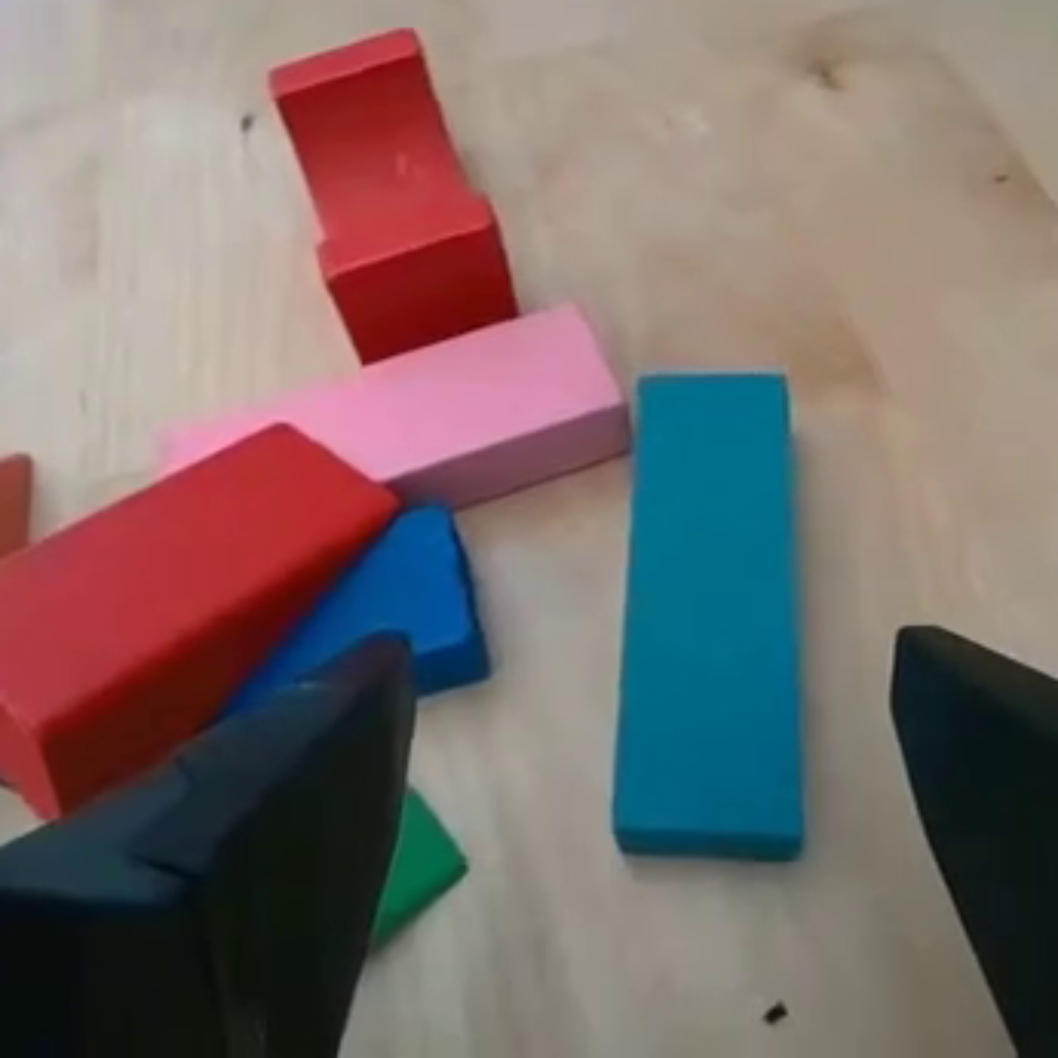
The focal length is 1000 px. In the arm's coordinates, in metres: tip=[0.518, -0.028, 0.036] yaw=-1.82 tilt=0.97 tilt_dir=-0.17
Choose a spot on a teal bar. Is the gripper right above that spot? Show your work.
Teal bar: pixel (709, 611)
Spot straight below the gripper: (666, 767)
Offset right in the image ≈ 0.007 m
Offset up in the image ≈ 0.021 m
Image right, in the arm's axes = (cos(yaw), sin(yaw)) = (cos(-1.82), sin(-1.82)) = (-0.247, -0.969)
Image up, in the arm's axes = (-sin(yaw), cos(yaw)) = (0.969, -0.247)
Move = offset right × image right + offset up × image up = 0.007 × (-0.247, -0.969) + 0.021 × (0.969, -0.247) = (0.019, -0.012) m
Goal = tip + move = (0.518, -0.028) + (0.019, -0.012) = (0.537, -0.040) m
Distance to move = √(0.019² + (-0.012)²) = 0.022 m
Lined up (within 0.02 m)? 0.022 ≥ 0.02, so no
